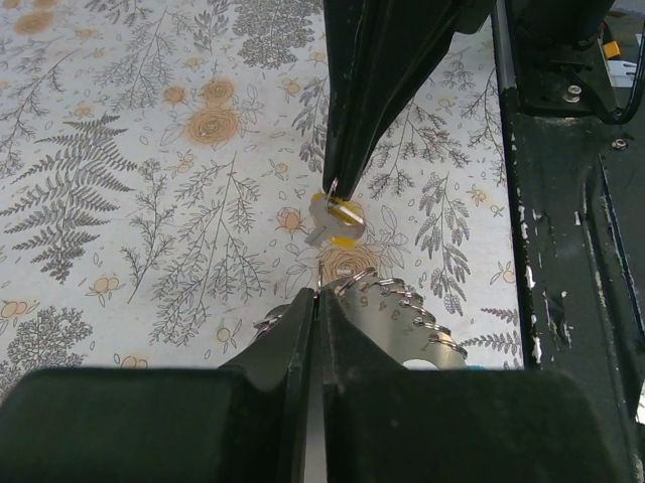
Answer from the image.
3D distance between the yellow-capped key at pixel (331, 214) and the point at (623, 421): 19.5cm.
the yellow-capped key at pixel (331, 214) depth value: 15.7cm.
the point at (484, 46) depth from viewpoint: 35.8cm.
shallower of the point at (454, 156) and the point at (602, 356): The point at (602, 356).
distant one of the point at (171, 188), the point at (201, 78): The point at (201, 78).
